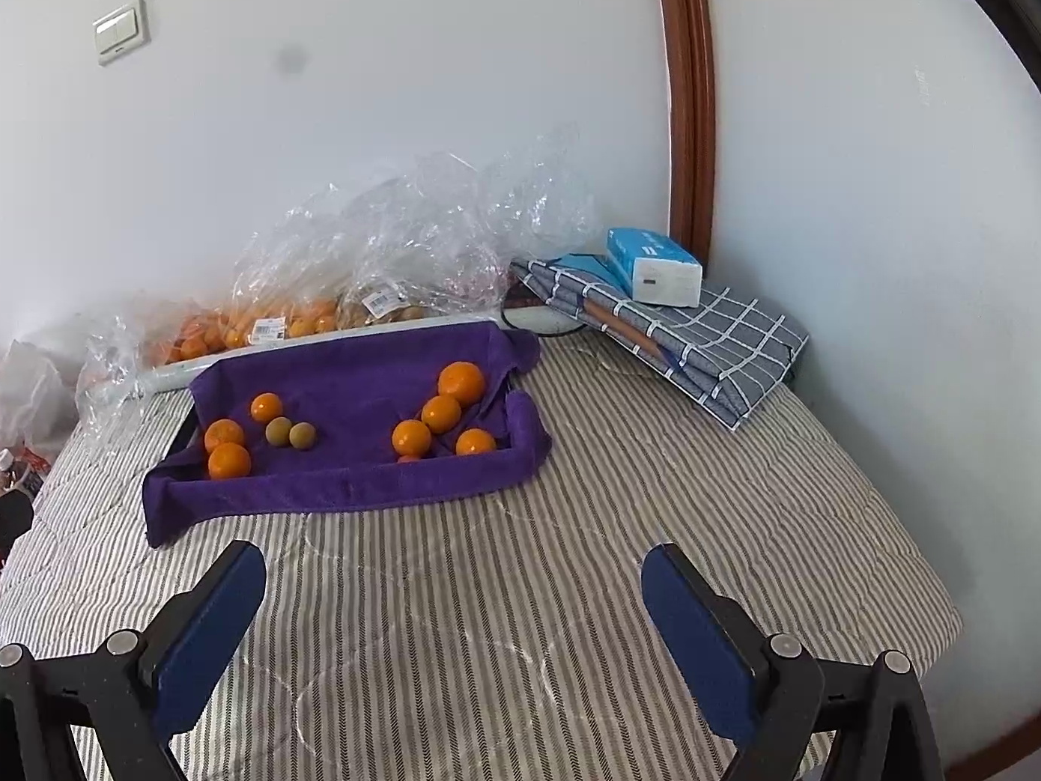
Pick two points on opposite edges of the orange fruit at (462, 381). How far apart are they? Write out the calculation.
Physical span ≈ 4.2 cm
Edges: (442, 370), (483, 394)
Span in pixels = sqrt((483 - 442)^2 + (394 - 370)^2) = 48 px
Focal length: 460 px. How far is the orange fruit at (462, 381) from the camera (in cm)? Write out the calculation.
Distance = focal length * physical span / span in pixels = 460 * 4.2 / 48 = 40.2 cm
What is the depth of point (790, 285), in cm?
46.0
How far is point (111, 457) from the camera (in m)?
0.437
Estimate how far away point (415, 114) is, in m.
0.516
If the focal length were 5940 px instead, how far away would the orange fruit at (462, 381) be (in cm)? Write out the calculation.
Distance = focal length * physical span / span in pixels = 5940 * 4.2 / 48 = 519.8 cm
